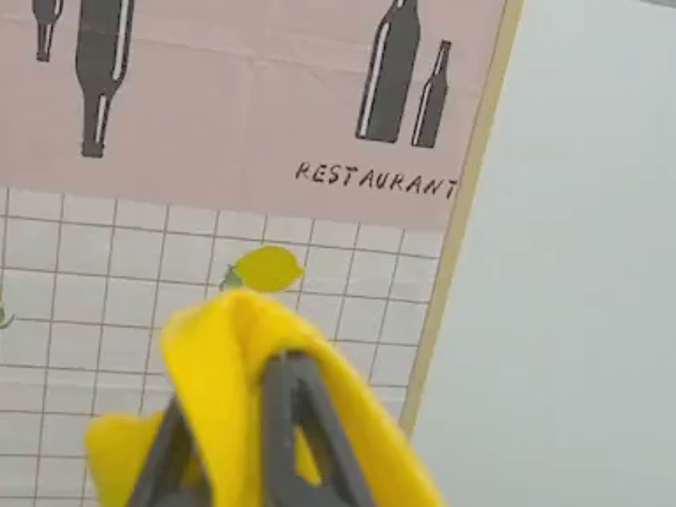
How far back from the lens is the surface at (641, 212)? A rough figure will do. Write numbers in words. One hundred twenty centimetres.
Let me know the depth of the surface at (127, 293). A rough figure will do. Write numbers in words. Eighty-one centimetres.
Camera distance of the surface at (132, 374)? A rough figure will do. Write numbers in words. Eighty-three centimetres.
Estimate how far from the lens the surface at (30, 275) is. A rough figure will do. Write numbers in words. Seventy-seven centimetres.
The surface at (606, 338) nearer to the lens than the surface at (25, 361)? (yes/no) No.
